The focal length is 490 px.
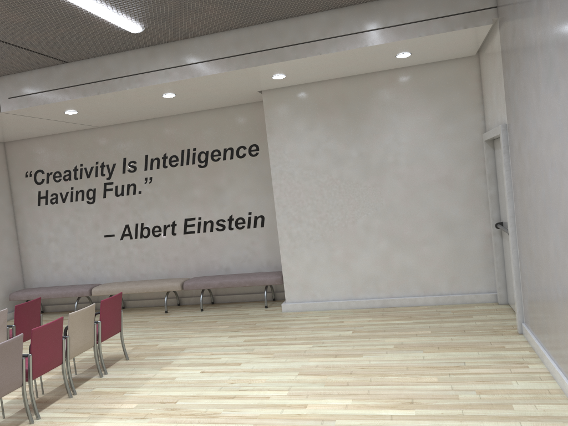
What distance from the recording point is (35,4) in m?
4.76

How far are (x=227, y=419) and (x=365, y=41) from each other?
434 centimetres

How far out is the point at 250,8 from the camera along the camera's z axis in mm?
5483

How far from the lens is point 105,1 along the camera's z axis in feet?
16.0

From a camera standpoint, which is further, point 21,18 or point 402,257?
point 402,257

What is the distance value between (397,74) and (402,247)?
2545mm

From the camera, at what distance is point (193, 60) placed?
20.7 ft

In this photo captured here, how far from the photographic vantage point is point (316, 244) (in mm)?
7667

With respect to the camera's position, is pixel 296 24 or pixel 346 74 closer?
pixel 296 24

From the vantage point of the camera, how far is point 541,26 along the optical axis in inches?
151

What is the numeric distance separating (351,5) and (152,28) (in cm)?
235

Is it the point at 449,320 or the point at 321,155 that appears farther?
the point at 321,155

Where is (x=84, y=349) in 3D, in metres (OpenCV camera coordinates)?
(-2.26, 1.54, 5.57)

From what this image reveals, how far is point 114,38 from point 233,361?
4143 millimetres

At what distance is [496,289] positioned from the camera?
7074 mm

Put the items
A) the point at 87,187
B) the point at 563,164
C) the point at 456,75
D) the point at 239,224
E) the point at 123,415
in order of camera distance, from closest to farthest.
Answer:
1. the point at 563,164
2. the point at 123,415
3. the point at 456,75
4. the point at 239,224
5. the point at 87,187

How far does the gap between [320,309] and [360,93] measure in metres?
3.36

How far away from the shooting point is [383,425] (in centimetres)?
393

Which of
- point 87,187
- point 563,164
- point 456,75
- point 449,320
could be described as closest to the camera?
point 563,164

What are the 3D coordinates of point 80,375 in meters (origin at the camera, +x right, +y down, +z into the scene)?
(-2.45, 1.95, 5.94)

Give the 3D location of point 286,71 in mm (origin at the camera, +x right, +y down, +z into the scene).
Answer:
(33, -1889, 6561)

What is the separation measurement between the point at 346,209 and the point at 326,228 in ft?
1.42

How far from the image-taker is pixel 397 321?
21.8 feet
